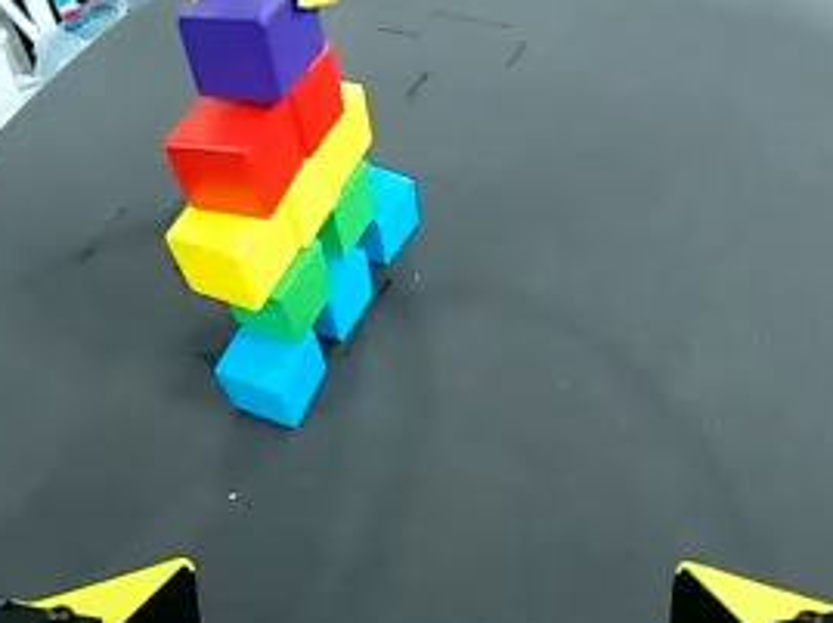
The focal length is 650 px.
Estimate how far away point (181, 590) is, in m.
0.095
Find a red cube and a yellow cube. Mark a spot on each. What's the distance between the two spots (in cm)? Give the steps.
Red cube: at (233, 150), depth ≈ 18.0 cm
Yellow cube: at (233, 258), depth ≈ 19.6 cm
Offset in the image plane ≈ 3.1 cm
Depth offset = 19.6 − 18.0 = 1.6 cm
Straight-line distance = √(offset in the image plane² + depth offset²) = √(3.1² + 1.6²) = 3.5 cm
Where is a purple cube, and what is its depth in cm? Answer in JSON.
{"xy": [255, 41], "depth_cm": 16.3}
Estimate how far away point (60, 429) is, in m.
0.260
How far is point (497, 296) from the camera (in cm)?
29.0
